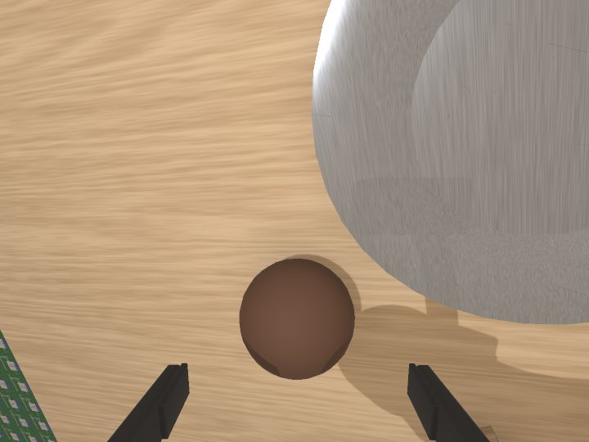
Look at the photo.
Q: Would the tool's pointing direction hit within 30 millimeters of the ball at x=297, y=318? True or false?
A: true
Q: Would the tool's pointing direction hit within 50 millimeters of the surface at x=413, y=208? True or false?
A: false
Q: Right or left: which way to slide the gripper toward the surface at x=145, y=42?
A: left
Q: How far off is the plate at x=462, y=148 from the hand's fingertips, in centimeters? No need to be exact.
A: roughly 14 centimeters
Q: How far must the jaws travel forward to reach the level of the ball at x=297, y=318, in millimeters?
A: roughly 25 millimeters
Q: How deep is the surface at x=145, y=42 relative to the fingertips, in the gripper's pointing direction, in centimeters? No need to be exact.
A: roughly 8 centimeters
